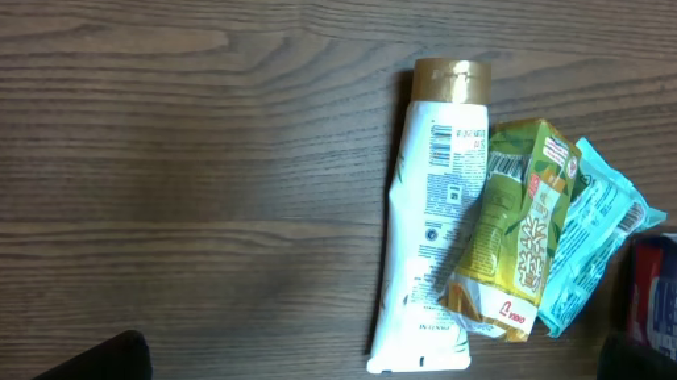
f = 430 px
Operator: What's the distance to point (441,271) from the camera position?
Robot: 26.7 centimetres
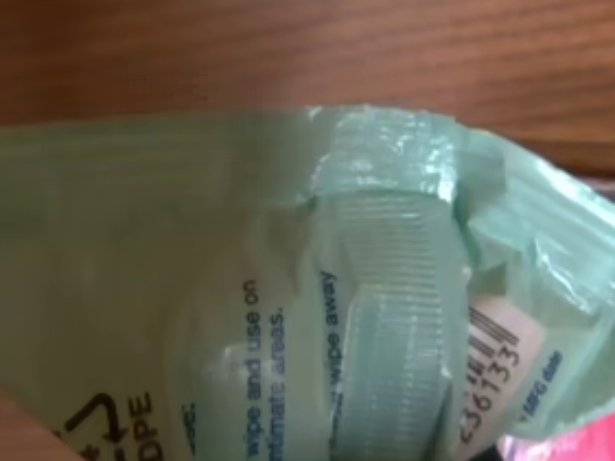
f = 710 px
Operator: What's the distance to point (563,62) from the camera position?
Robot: 22.0 centimetres
